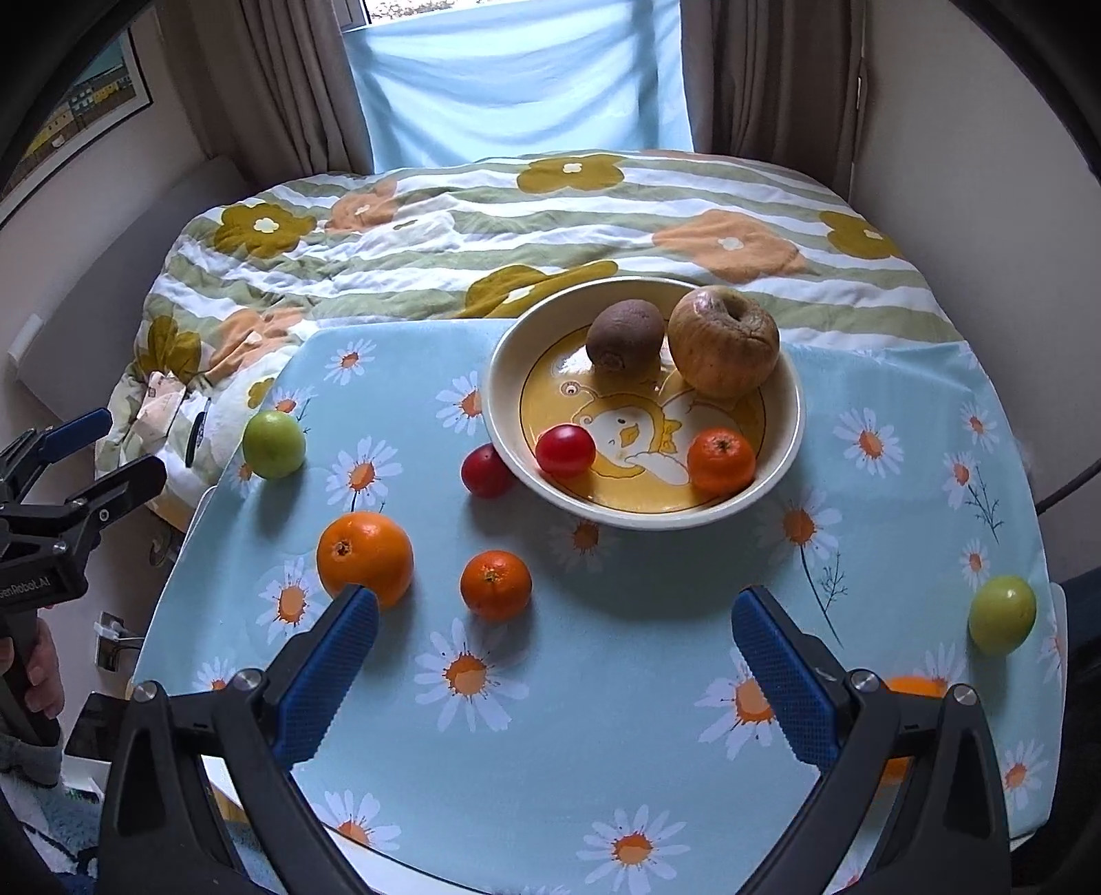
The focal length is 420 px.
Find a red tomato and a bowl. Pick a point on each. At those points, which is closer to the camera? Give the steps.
Red tomato: pixel (563, 449), depth ≈ 23.0 cm
Bowl: pixel (541, 380), depth ≈ 28.9 cm
Comparison: 23.0 < 28.9
Closer: red tomato
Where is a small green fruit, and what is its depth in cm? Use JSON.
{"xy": [273, 443], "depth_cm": 25.7}
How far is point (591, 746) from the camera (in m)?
0.178
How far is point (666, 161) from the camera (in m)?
0.839
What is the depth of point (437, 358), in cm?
32.7
